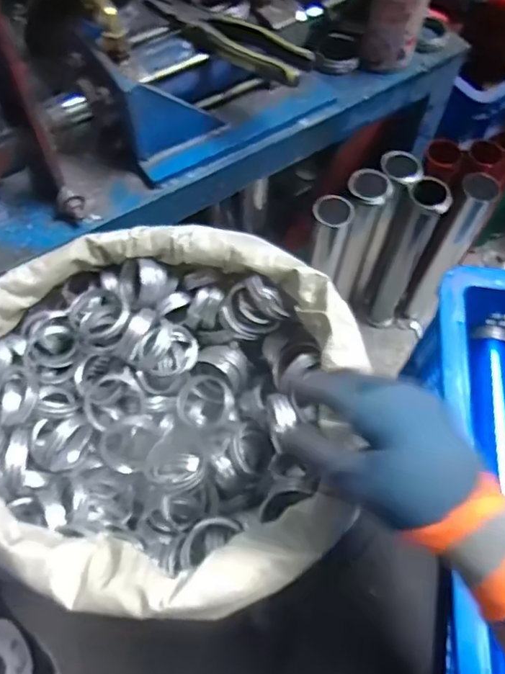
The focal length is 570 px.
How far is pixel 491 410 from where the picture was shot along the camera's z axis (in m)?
0.61

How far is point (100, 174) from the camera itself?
1.993 ft

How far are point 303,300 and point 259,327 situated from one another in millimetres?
65

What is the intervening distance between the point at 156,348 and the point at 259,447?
14.2 centimetres

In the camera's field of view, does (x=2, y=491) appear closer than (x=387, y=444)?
No

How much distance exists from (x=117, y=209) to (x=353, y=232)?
0.40 metres

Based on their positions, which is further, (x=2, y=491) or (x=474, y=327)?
(x=474, y=327)

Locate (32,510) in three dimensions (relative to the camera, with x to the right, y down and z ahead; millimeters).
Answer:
(-209, 164, 549)

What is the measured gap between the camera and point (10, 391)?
1.839ft

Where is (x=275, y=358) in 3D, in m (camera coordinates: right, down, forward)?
(0.023, 0.021, 0.571)

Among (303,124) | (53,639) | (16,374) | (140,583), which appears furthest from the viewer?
(53,639)

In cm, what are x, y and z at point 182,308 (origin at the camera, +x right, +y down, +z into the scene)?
(-7.3, -3.0, 59.5)

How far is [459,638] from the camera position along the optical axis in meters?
0.44

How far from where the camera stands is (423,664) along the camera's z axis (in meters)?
0.45

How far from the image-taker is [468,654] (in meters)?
0.43

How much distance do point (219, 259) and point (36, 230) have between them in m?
0.19

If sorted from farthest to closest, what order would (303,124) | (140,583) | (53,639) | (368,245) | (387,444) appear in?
(368,245)
(53,639)
(303,124)
(140,583)
(387,444)

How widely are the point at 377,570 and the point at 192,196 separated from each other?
41.1cm

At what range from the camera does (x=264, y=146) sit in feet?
2.07

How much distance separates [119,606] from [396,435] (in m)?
0.24

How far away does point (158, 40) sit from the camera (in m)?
0.57

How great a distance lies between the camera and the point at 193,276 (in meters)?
0.60
